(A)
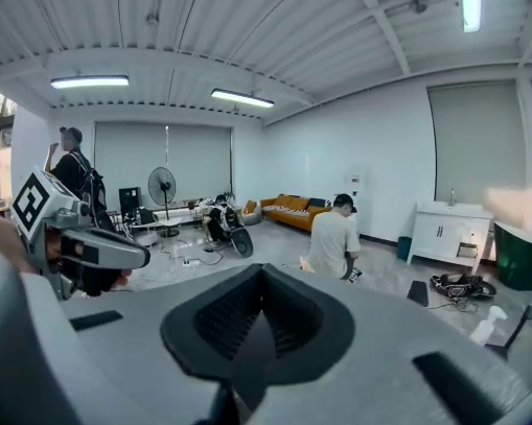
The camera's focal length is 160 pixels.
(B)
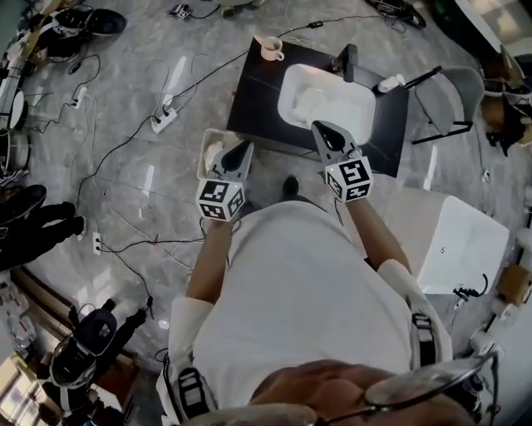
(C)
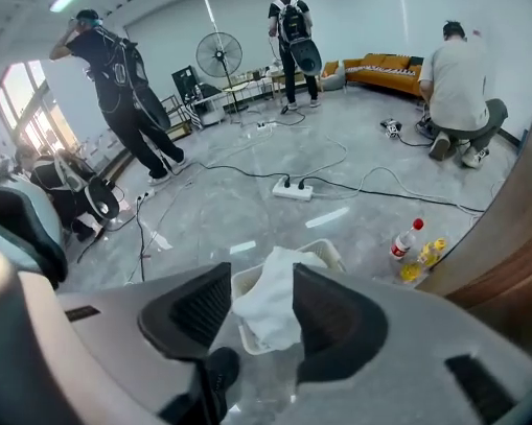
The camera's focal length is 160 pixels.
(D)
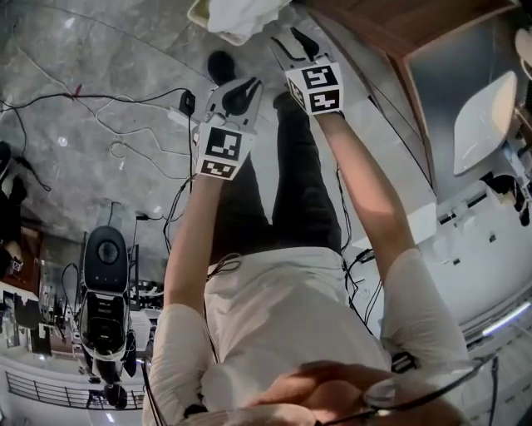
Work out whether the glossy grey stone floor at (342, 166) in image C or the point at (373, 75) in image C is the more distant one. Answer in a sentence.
The point at (373, 75) in image C is farther.

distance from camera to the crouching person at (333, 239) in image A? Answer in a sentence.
It's roughly 1.38 meters from the lens.

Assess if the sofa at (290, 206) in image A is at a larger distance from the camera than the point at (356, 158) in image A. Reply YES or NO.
YES

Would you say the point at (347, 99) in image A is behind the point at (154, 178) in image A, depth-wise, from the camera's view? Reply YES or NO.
NO

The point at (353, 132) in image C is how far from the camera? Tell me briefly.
1.22 meters.

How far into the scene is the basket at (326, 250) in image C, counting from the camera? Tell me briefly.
0.55 meters.

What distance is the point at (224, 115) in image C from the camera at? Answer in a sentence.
Its depth is about 2.41 meters.

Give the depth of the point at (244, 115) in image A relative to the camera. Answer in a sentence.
It's 4.06 meters away.

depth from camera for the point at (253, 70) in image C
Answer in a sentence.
It's roughly 2.68 meters from the lens.

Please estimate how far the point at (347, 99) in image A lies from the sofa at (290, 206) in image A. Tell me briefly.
~2.69 meters

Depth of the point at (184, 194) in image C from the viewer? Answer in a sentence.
It's about 1.17 meters away.

